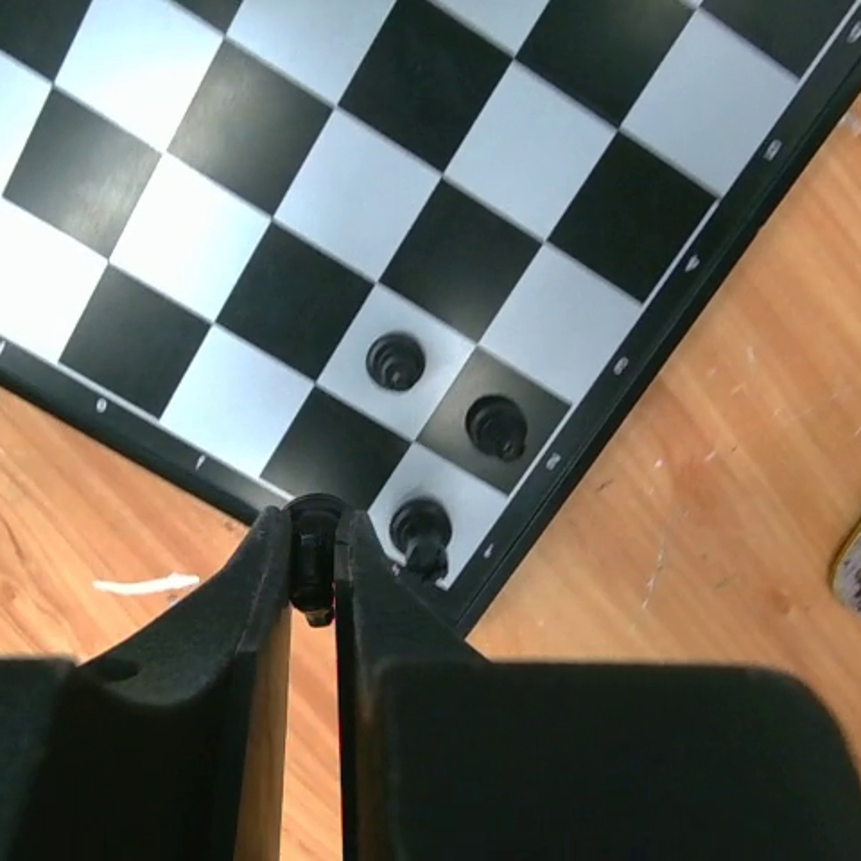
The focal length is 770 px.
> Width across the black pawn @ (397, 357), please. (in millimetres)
15 millimetres
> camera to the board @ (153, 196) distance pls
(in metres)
0.197 metres
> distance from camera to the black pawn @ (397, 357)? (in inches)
8.0 inches
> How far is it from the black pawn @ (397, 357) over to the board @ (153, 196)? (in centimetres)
7.5 centimetres
